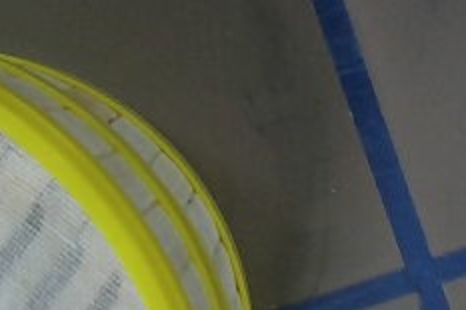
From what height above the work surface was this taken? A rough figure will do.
around 13 inches
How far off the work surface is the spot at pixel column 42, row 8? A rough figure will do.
around 0 inches
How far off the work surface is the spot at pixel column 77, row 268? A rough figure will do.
around 4 inches
